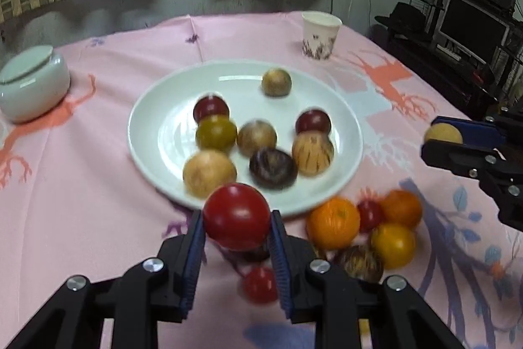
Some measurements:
Find the distance between the paper cup and the camera. 39.4 centimeters
Find the distance between the white plate and the camera. 27.8 centimeters
Find the distance between the red tomato and the camera. 10.4 centimeters
Find the distance between the white lidded jar and the camera. 28.1 centimeters
need width of the red tomato 2.9 centimeters
